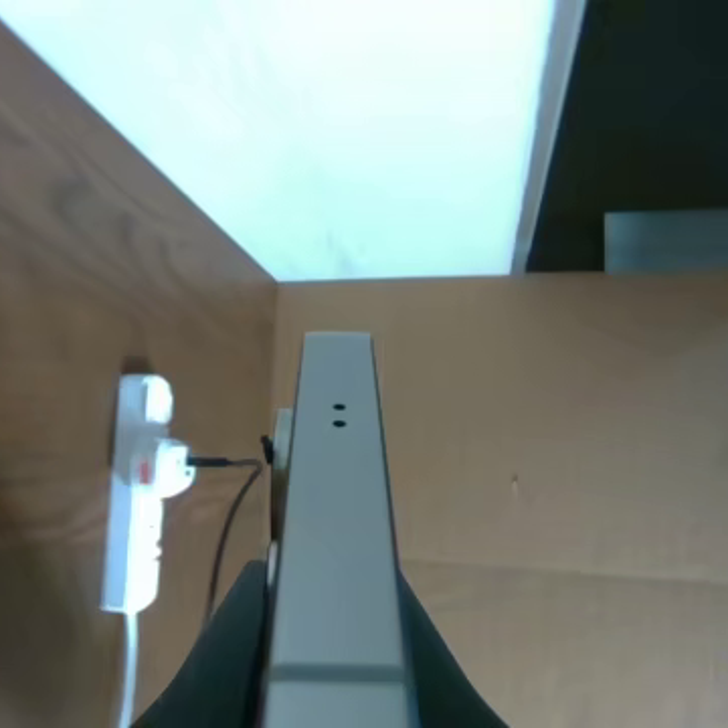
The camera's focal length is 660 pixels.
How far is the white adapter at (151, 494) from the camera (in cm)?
59.4
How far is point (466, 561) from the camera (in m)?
0.90
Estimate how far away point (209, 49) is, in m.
0.47
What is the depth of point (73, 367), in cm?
52.8
